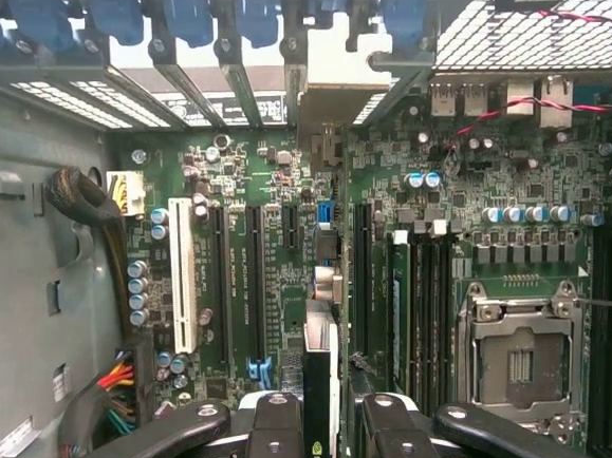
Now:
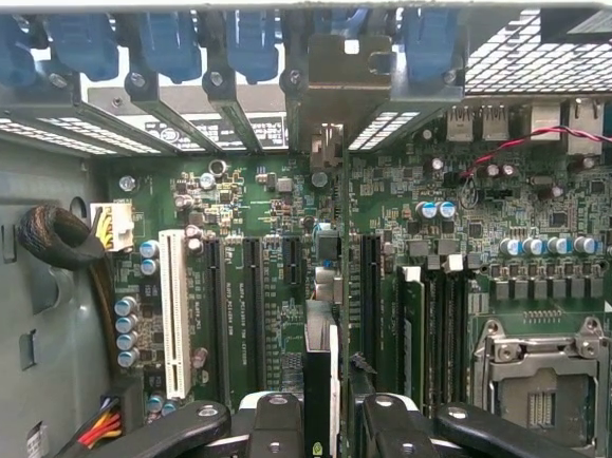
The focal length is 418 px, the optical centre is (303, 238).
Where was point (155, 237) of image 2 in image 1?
[165, 205]
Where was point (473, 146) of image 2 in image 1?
[456, 122]
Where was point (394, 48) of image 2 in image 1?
[376, 19]
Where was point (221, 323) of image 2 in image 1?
[225, 285]
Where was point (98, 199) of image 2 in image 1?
[113, 169]
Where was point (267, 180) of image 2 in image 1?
[268, 154]
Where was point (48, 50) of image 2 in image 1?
[83, 20]
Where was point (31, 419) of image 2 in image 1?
[56, 360]
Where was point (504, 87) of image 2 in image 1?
[481, 63]
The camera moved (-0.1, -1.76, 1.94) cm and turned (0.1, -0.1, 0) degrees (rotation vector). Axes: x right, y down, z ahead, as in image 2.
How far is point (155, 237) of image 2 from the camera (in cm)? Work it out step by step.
Same point in image 1: (165, 205)
Lens distortion: small
Corrected for the turn = (165, 205) rotated by (-0.1, 0.1, 0) degrees = (166, 206)
Shift in y = 206 - 237 = -31 px
Pixels from centre = 206 - 238 = -32 px
Depth = (focal length * move down - pixels from centre * move ahead) / shift = (418 * (-1.76) - (-32) * 1.94) / (-31) = (-735.68 - (-62.08)) / (-31) = -673.6 / (-31) = 21.7 cm
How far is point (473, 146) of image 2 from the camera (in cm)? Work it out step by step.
Same point in image 1: (456, 122)
Lens distortion: small
Corrected for the turn = (456, 122) rotated by (-0.1, 0.1, 0) degrees = (457, 123)
Shift in y = 123 - 146 = -23 px
Pixels from centre = 123 - 238 = -115 px
Depth = (focal length * move down - pixels from centre * move ahead) / shift = (418 * (-1.76) - (-115) * 1.94) / (-23) = (-735.68 - (-223.1)) / (-23) = -512.58 / (-23) = 22.3 cm
